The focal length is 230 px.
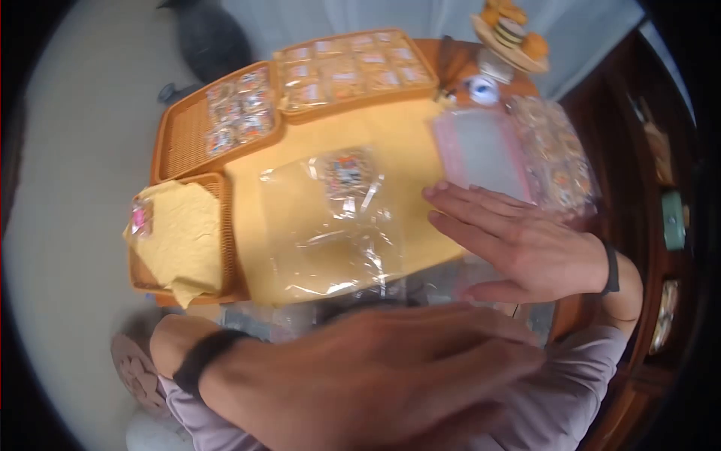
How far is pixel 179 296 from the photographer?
1.100 feet

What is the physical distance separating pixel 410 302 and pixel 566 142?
536mm

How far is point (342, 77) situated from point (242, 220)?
1.179 feet

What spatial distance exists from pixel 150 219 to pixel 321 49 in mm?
590

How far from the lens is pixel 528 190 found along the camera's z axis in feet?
1.290

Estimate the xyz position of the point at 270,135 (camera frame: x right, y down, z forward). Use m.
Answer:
(-0.166, -0.163, 0.413)

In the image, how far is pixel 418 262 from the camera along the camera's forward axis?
1.271 ft

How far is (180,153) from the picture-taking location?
436 mm

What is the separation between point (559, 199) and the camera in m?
0.332

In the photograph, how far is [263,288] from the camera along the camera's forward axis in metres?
0.397

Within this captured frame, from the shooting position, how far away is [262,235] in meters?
0.408

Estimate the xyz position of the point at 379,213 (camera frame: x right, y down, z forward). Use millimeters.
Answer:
(44, -8, 407)

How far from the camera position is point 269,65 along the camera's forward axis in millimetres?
434

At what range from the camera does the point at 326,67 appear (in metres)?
0.439

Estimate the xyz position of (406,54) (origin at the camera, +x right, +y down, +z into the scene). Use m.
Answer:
(0.123, -0.388, 0.437)
